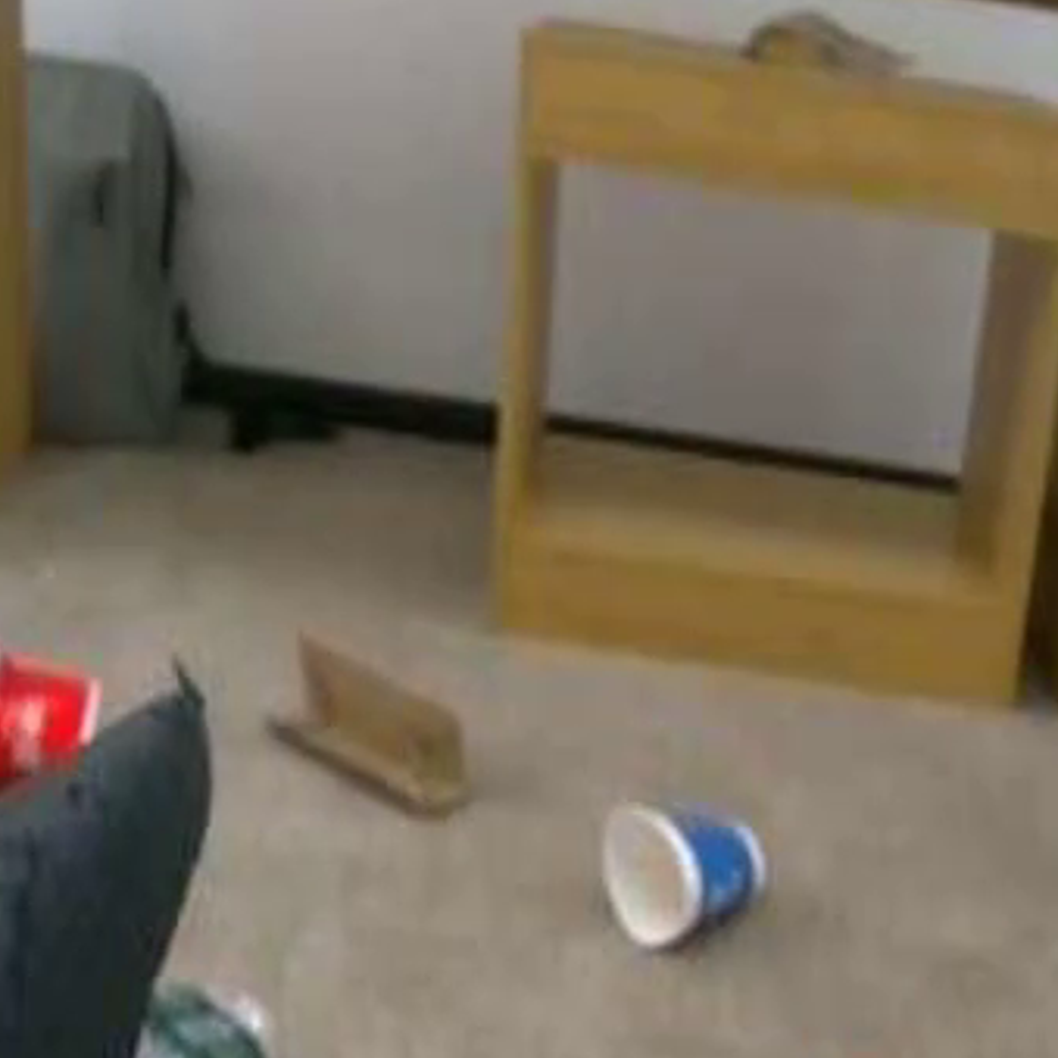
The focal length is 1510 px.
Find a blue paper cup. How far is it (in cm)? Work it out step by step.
Position in the image: (675, 866)
Endpoints: (603, 878), (766, 878)
Apparent size = 766 - 603 = 163 px
True size ≈ 13.1 cm
Depth = focal length · true size / apparent size = 1510 · 13.1 / 163 = 121.4 cm
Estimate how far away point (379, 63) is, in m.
2.07
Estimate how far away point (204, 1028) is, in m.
0.94
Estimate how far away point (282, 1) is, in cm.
205.4
